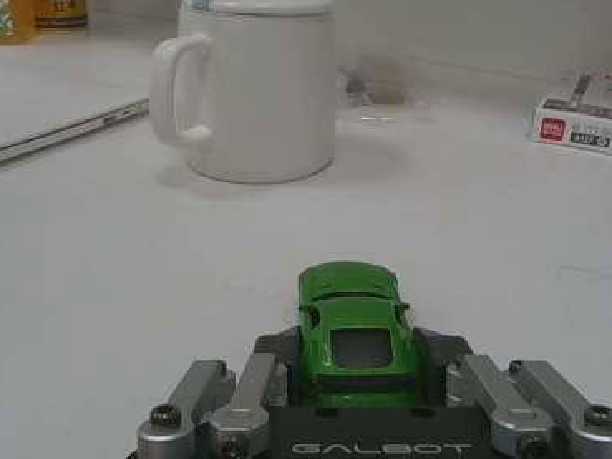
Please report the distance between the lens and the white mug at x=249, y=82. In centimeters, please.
Around 32.9 cm.

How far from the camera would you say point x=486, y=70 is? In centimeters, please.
Around 61.2 cm.

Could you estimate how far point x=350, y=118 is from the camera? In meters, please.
Around 0.462 m.

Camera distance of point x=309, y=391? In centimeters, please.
Around 18.8 cm.

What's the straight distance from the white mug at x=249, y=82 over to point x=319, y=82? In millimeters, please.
Around 41 mm.

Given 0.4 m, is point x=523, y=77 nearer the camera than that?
No.

